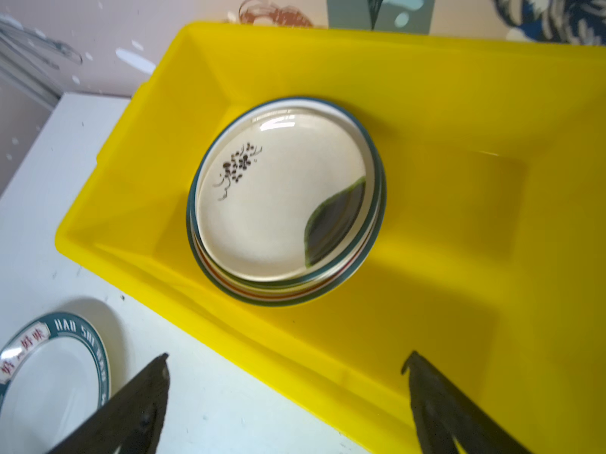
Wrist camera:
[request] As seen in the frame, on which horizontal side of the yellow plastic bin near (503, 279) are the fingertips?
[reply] left
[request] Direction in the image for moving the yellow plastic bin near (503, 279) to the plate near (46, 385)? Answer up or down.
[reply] down
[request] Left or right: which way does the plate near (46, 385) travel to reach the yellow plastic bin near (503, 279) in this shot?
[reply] right
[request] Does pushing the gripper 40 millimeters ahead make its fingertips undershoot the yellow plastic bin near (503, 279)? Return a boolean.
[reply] true
